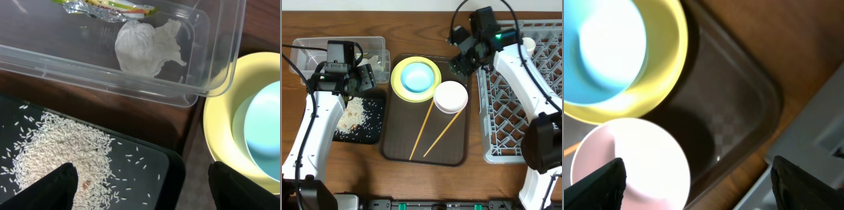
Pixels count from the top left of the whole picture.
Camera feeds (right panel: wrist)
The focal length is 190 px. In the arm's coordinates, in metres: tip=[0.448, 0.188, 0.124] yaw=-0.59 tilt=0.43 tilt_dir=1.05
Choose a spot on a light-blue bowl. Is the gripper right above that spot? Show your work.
Light-blue bowl: pixel (586, 52)
Spot straight below the gripper: (698, 133)
Offset right in the picture: about -0.135 m
Offset up in the picture: about 0.096 m
Picture right, in the arm's axes = (cos(yaw), sin(yaw)) = (cos(-0.59), sin(-0.59)) = (0.831, -0.556)
Picture up, in the arm's axes = (-sin(yaw), cos(yaw)) = (0.556, 0.831)
Move = offset right * picture right + offset up * picture up = -0.135 * (0.831, -0.556) + 0.096 * (0.556, 0.831) = (-0.059, 0.155) m
New position = tip + move = (0.448, 0.188) + (-0.059, 0.155) = (0.389, 0.343) m
Length of the move = sqrt((-0.059)^2 + 0.155^2) = 0.166 m
Lined up (within 0.02 m)? 0.166 >= 0.02, so no
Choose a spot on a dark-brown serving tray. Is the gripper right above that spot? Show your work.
Dark-brown serving tray: pixel (736, 111)
Spot straight below the gripper: (698, 133)
Offset right in the picture: about 0.045 m
Offset up in the picture: about 0.028 m
Picture right, in the arm's axes = (cos(yaw), sin(yaw)) = (cos(-0.59), sin(-0.59)) = (0.831, -0.556)
Picture up, in the arm's axes = (-sin(yaw), cos(yaw)) = (0.556, 0.831)
Move = offset right * picture right + offset up * picture up = 0.045 * (0.831, -0.556) + 0.028 * (0.556, 0.831) = (0.053, -0.002) m
New position = tip + move = (0.448, 0.188) + (0.053, -0.002) = (0.501, 0.186) m
Length of the move = sqrt(0.053^2 + (-0.002)^2) = 0.053 m
Lined up (within 0.02 m)? 0.053 >= 0.02, so no
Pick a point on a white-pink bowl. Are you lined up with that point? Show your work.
White-pink bowl: pixel (644, 157)
Spot straight below the gripper: (698, 133)
Offset right in the picture: about -0.067 m
Offset up in the picture: about -0.030 m
Picture right, in the arm's axes = (cos(yaw), sin(yaw)) = (cos(-0.59), sin(-0.59)) = (0.831, -0.556)
Picture up, in the arm's axes = (-sin(yaw), cos(yaw)) = (0.556, 0.831)
Move = offset right * picture right + offset up * picture up = -0.067 * (0.831, -0.556) + (-0.030) * (0.556, 0.831) = (-0.072, 0.012) m
New position = tip + move = (0.448, 0.188) + (-0.072, 0.012) = (0.376, 0.200) m
Length of the move = sqrt((-0.072)^2 + 0.012^2) = 0.073 m
Lined up (within 0.02 m)? 0.073 >= 0.02, so no
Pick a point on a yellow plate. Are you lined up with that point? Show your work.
Yellow plate: pixel (667, 64)
Spot straight below the gripper: (698, 133)
Offset right in the picture: about -0.036 m
Offset up in the picture: about 0.081 m
Picture right, in the arm's axes = (cos(yaw), sin(yaw)) = (cos(-0.59), sin(-0.59)) = (0.831, -0.556)
Picture up, in the arm's axes = (-sin(yaw), cos(yaw)) = (0.556, 0.831)
Move = offset right * picture right + offset up * picture up = -0.036 * (0.831, -0.556) + 0.081 * (0.556, 0.831) = (0.015, 0.087) m
New position = tip + move = (0.448, 0.188) + (0.015, 0.087) = (0.463, 0.275) m
Length of the move = sqrt(0.015^2 + 0.087^2) = 0.088 m
Lined up (within 0.02 m)? 0.088 >= 0.02, so no
